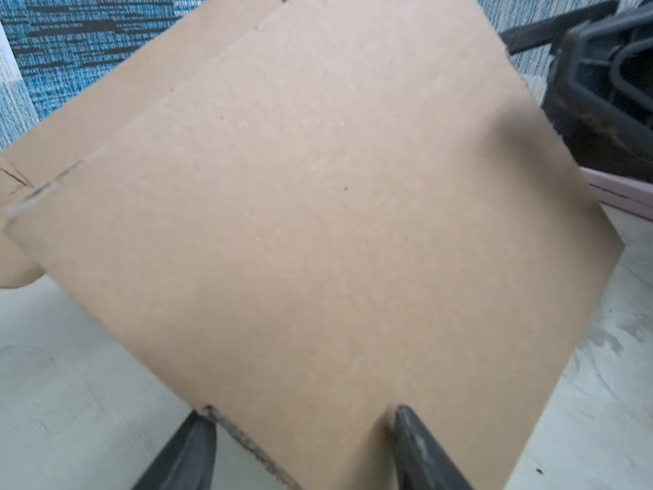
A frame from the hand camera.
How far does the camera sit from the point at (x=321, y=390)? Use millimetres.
89
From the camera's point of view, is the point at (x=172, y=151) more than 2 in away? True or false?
true
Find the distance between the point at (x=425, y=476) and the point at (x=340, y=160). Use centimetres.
7.2
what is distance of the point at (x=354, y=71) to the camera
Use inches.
4.0
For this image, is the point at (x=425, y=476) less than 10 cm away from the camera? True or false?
true
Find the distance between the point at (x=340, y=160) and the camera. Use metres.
0.096
